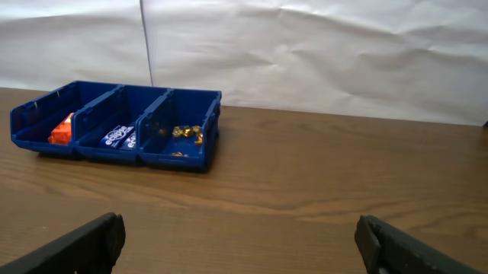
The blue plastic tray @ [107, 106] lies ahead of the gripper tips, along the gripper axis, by 33.1 cm.
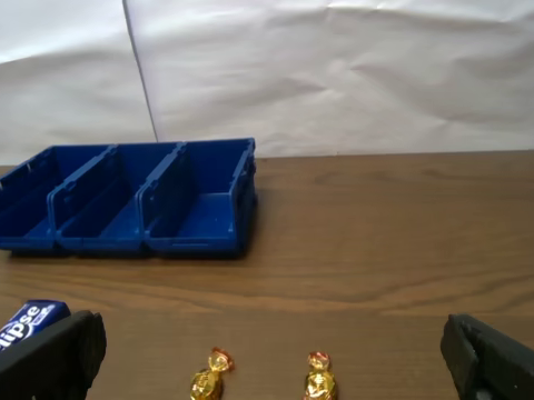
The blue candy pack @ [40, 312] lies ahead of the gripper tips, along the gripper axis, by 15.1 cm.
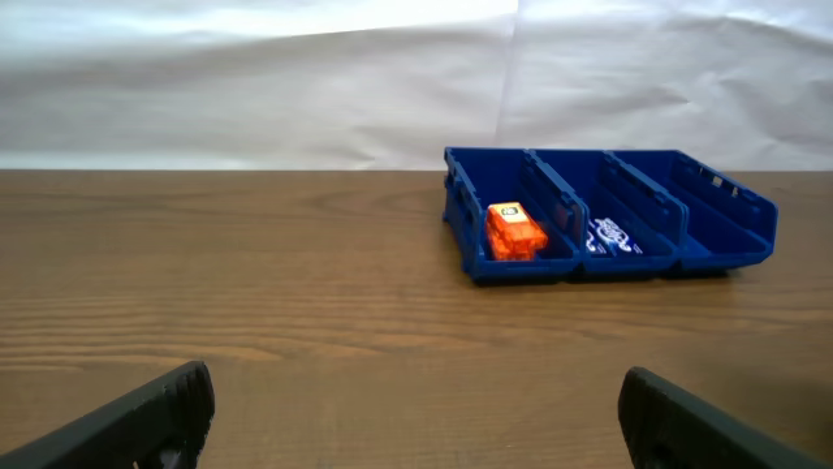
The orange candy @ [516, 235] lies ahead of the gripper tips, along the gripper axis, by 29.1 cm.
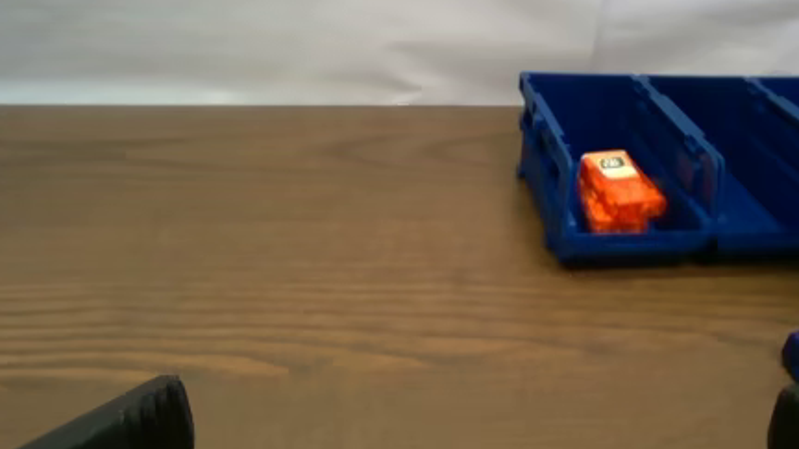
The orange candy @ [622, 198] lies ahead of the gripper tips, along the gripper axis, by 29.0 cm.
